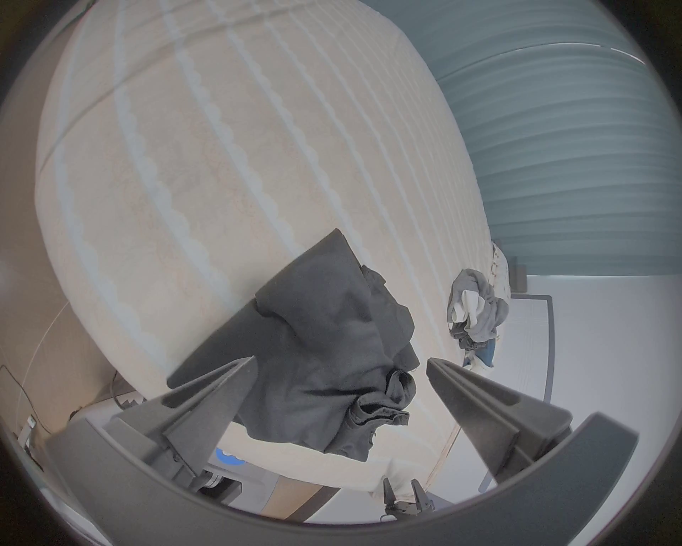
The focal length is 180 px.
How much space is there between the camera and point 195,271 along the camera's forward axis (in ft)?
0.409

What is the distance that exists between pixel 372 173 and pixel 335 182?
0.258 ft

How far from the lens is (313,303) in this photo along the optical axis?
17.2cm

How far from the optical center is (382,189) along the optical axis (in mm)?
269

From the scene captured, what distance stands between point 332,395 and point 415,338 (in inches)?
8.33

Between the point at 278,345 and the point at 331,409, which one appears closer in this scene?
the point at 278,345

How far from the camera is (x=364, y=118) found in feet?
0.816

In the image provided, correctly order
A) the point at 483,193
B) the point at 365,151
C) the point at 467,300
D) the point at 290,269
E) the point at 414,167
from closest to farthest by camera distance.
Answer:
1. the point at 290,269
2. the point at 365,151
3. the point at 414,167
4. the point at 467,300
5. the point at 483,193

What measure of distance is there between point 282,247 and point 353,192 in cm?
12.4

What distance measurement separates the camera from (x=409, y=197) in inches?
12.62

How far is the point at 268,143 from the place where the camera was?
0.521ft

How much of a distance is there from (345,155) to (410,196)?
0.164m

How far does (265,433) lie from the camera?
0.440ft

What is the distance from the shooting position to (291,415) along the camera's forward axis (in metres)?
0.152

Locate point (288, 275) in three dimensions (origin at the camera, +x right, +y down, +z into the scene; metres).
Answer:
(-0.047, 0.002, 0.167)

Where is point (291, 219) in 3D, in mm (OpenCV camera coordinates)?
(-50, -54, 179)

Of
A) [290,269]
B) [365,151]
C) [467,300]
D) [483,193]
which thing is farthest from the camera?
[483,193]

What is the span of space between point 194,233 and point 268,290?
7.9cm

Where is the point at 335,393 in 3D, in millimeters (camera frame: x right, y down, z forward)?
(-6, 139, 190)

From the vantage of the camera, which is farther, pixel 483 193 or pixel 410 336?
pixel 483 193

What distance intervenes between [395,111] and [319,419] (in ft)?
1.834

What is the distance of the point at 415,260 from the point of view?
1.077ft

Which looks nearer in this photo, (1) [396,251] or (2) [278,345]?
(2) [278,345]
